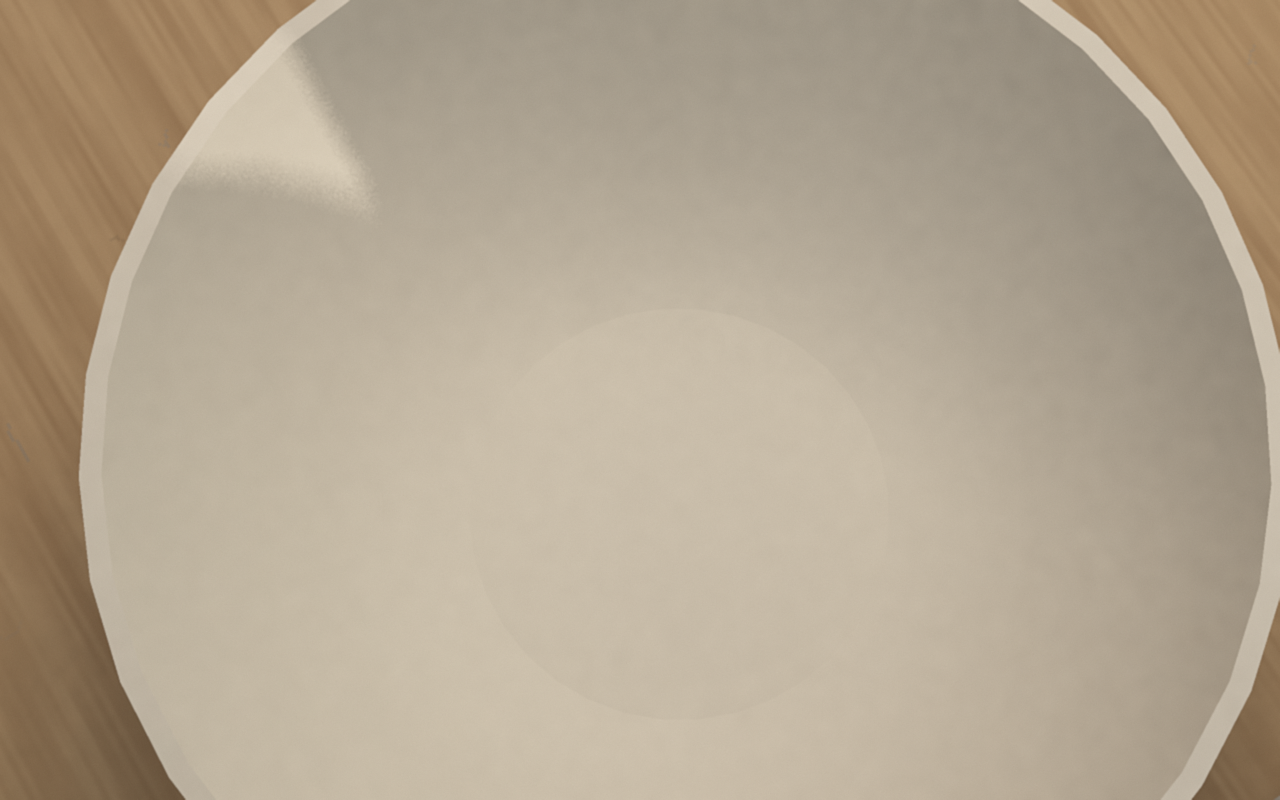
Prompt: So how far away from us is the bowl near (684,413) in this picture? (Unit: cm)
Response: 35.8

Prompt: How far back from the lens is the spot at pixel (472,251)? (Unit: cm)
Response: 35.6

Prompt: What is the Euclidean distance between the bowl near (684,413) and the spot at pixel (544,754)? (Unit: cm)
Response: 5.8

Prompt: the camera and the spot at pixel (329,485) less than 20 cm apart? True or false?
Response: false

Prompt: Give me the depth of the spot at pixel (907,688). (Unit: cm)
Response: 34.5

